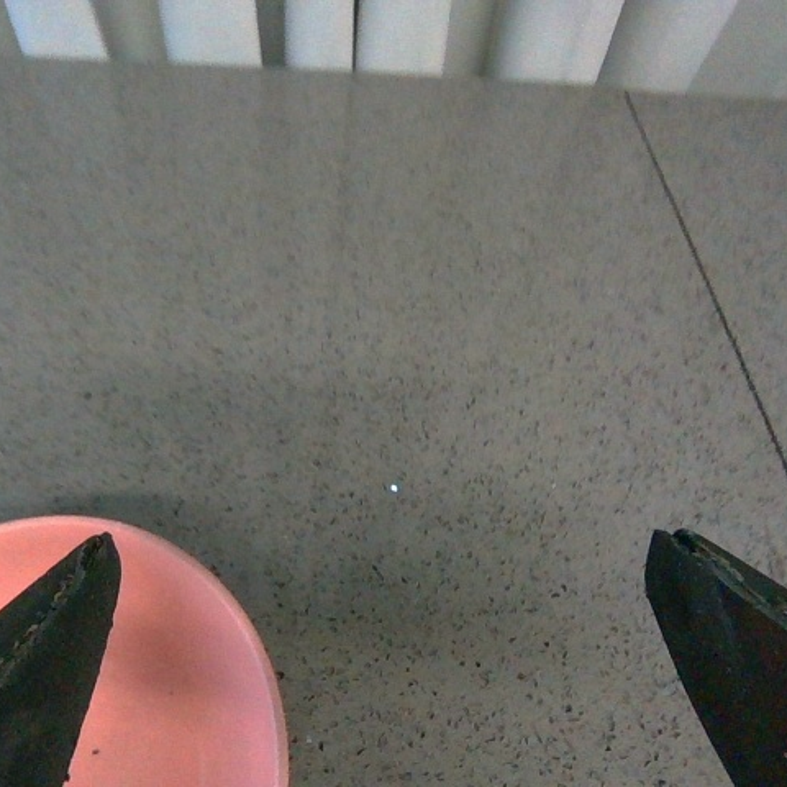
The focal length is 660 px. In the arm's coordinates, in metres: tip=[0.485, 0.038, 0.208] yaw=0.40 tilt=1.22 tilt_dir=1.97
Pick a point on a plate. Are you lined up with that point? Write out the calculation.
Plate: at (184, 712)
Going straight down, the gripper lands at: (332, 758)
Offset right in the image ≈ -0.050 m
Offset up in the image ≈ 0.012 m
Image right, in the arm's axes = (cos(yaw), sin(yaw)) = (cos(0.40), sin(0.40)) = (0.921, 0.389)
Image up, in the arm's axes = (-sin(yaw), cos(yaw)) = (-0.389, 0.921)
Move = offset right × image right + offset up × image up = -0.050 × (0.921, 0.389) + 0.012 × (-0.389, 0.921) = (-0.051, -0.008) m
Goal = tip + move = (0.485, 0.038) + (-0.051, -0.008) = (0.434, 0.030) m
Length of the move = √((-0.051)² + (-0.008)²) = 0.052 m
Lined up (within 0.02 m)? 0.052 ≥ 0.02, so no
